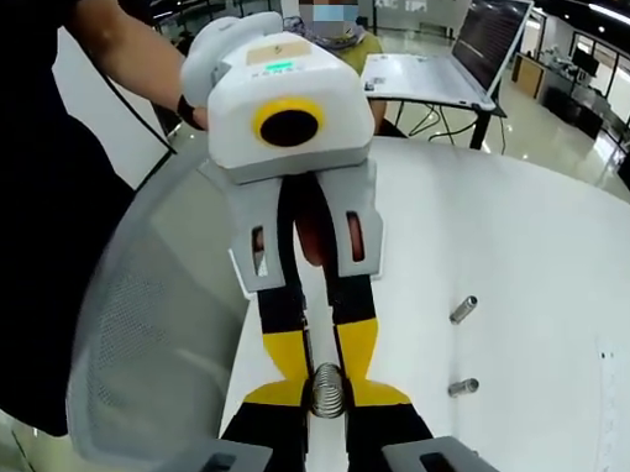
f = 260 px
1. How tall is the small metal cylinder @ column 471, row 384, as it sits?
Around 2.2 inches
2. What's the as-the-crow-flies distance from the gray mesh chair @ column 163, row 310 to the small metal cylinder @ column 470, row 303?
Around 14.1 inches
